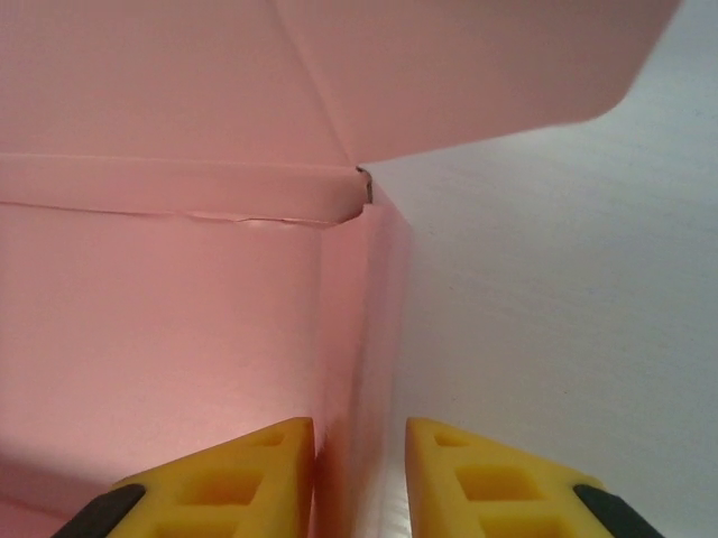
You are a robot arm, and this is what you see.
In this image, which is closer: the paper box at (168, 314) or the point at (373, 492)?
The point at (373, 492).
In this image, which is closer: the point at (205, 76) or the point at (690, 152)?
The point at (690, 152).
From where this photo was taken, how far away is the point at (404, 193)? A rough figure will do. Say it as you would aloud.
One hundred eleven millimetres.
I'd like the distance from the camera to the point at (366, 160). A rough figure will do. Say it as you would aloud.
One hundred ten millimetres.
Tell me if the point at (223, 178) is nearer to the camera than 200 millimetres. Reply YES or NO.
YES.
